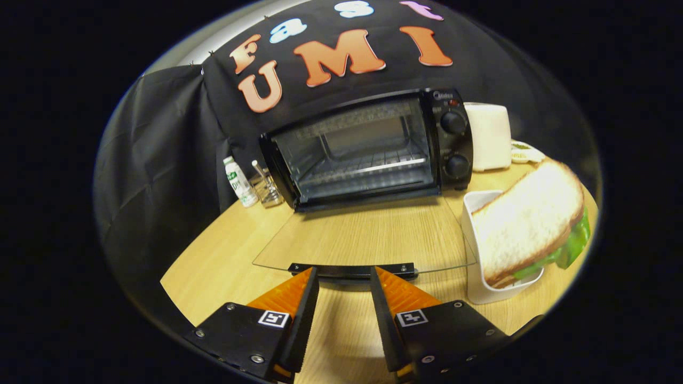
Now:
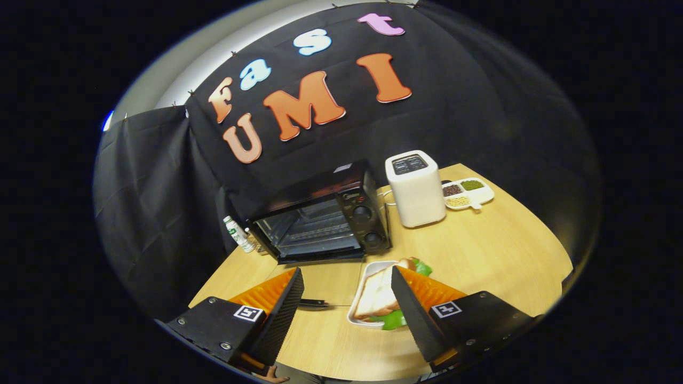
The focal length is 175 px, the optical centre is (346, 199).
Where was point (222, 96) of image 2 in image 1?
[246, 50]
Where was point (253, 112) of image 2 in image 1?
[280, 60]
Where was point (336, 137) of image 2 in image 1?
[373, 87]
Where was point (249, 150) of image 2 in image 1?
[266, 97]
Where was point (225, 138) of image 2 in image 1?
[240, 88]
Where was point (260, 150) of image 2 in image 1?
[279, 96]
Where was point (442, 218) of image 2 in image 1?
[508, 165]
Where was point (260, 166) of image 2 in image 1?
[275, 115]
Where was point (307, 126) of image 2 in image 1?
[341, 73]
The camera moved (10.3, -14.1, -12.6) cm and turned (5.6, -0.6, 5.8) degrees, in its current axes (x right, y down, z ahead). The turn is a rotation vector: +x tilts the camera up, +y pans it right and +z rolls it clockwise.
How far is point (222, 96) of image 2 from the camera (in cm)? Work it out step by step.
Match in image 1: (246, 50)
Lens distortion: too large to triangulate
Depth by eye ~ 66.2 cm
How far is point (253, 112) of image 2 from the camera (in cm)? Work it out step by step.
Match in image 1: (280, 60)
Lens distortion: too large to triangulate
Depth by eye ~ 69.6 cm
